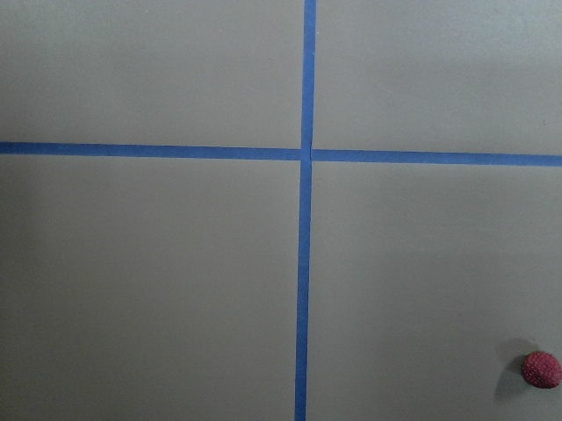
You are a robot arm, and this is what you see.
**Can you estimate how far the spot at pixel (x=218, y=195) is from the spot at pixel (x=315, y=246)? Use cm. Digits only.**
9.4

**How far away does the spot at pixel (x=545, y=409) sit from the point where this was shot? Use cm. Digits only.**
36.4

**Depth estimate for the spot at pixel (x=532, y=13), please. Use cm. Digits only.**
34.4

**Let me check the distance from the spot at pixel (x=462, y=117) to the spot at pixel (x=532, y=13). Use cm. Digits only.**
10.7

**From where this photo was taken, how far away is the spot at pixel (x=218, y=195)? Use cm. Digits only.**
34.4

**I'm checking: the spot at pixel (x=520, y=367) further than 20 centimeters from the camera?**
Yes

